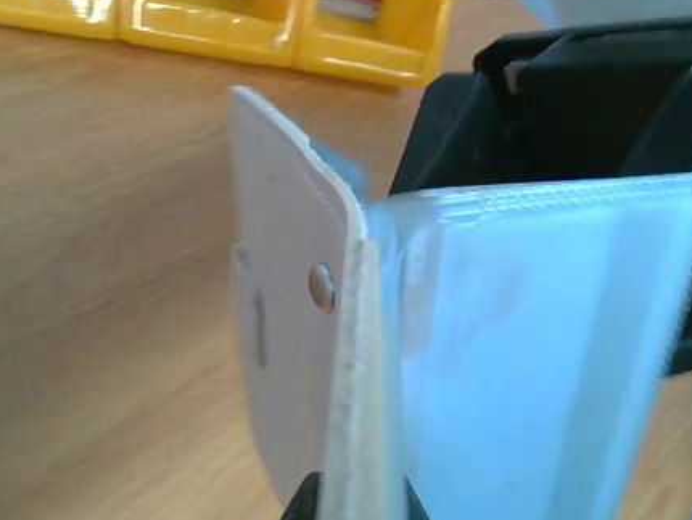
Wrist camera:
| estimated depth of the spot at (36, 79) | 399 millimetres |
| which nearer the spot at (295, 392) vs the spot at (161, 264) | The spot at (295, 392) |
| the spot at (36, 79) / the spot at (559, 134) distance | 351 millimetres |
| the spot at (654, 514) / the spot at (578, 132) distance | 330 millimetres |
| camera range to the spot at (578, 132) | 162 millimetres |
